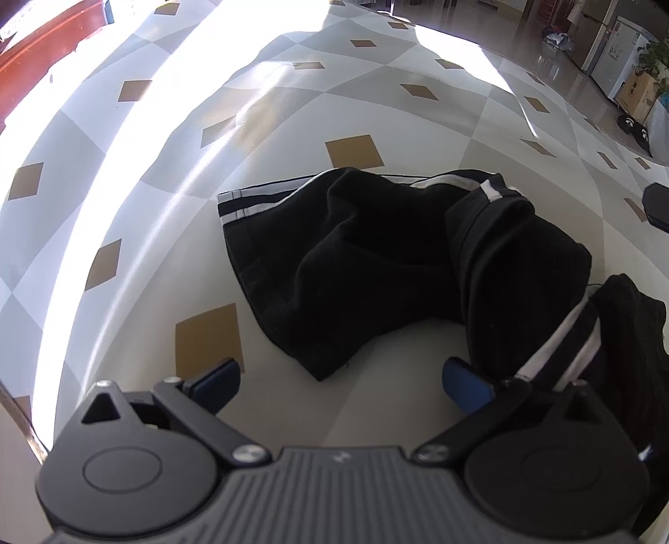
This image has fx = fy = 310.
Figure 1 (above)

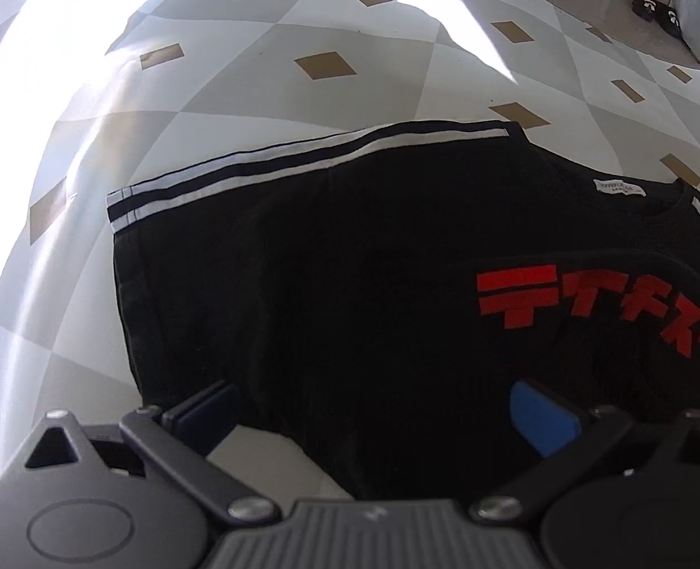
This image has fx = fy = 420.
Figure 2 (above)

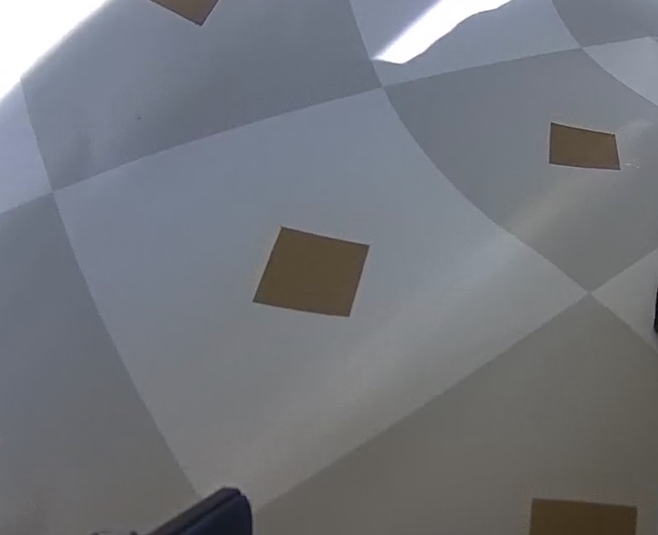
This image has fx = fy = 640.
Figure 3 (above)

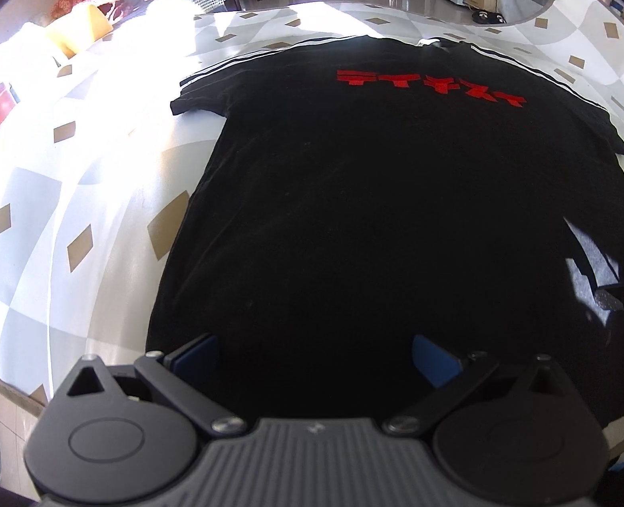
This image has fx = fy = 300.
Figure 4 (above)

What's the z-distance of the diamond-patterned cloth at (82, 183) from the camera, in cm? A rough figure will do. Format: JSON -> {"estimate_cm": 30}
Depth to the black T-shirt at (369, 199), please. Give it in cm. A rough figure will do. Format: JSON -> {"estimate_cm": 18}
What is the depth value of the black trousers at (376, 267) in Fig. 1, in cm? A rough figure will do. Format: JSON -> {"estimate_cm": 16}
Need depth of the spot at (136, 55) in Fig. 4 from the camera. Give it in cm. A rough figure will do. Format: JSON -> {"estimate_cm": 47}
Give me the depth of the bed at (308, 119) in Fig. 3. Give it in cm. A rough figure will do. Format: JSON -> {"estimate_cm": 32}
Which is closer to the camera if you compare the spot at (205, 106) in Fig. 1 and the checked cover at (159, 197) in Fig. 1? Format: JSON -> {"estimate": "checked cover at (159, 197) in Fig. 1"}
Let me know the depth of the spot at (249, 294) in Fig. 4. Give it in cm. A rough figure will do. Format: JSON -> {"estimate_cm": 16}
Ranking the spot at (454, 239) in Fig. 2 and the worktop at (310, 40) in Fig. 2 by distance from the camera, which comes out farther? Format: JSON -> {"estimate": "worktop at (310, 40) in Fig. 2"}
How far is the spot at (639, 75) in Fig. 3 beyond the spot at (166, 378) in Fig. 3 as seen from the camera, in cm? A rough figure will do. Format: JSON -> {"estimate_cm": 17}
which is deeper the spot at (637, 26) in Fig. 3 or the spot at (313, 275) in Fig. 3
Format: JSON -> {"estimate": "spot at (637, 26) in Fig. 3"}
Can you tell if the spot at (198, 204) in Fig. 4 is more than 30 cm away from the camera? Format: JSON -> {"estimate": false}
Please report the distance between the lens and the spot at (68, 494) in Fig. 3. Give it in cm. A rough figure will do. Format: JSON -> {"estimate_cm": 21}
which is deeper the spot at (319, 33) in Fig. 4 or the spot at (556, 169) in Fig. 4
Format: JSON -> {"estimate": "spot at (319, 33) in Fig. 4"}
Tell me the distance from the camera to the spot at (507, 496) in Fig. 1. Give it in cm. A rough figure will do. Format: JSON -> {"estimate_cm": 4}
